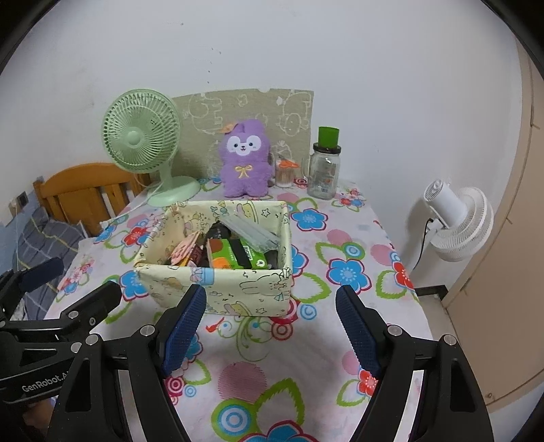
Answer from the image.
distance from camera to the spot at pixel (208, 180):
64.1 cm
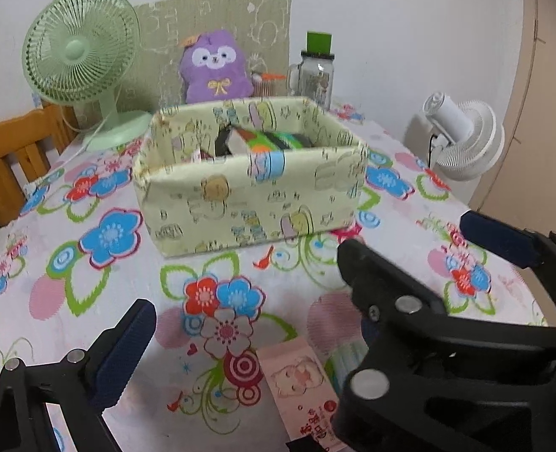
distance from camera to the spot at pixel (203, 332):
18.5 cm
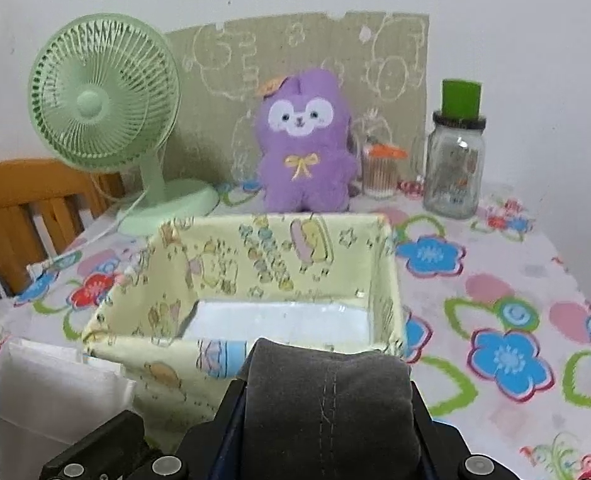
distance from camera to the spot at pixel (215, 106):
62.2 cm
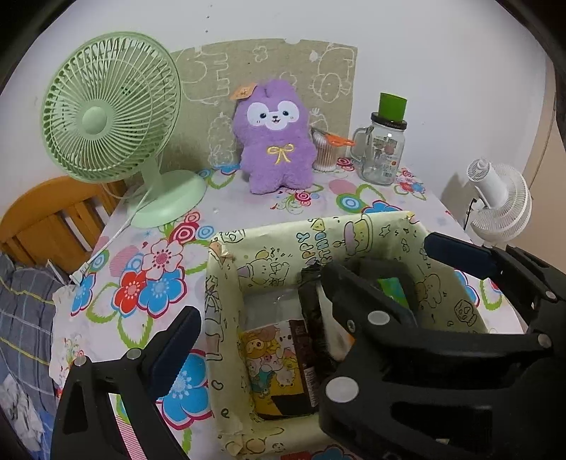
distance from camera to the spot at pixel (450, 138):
47.0 cm
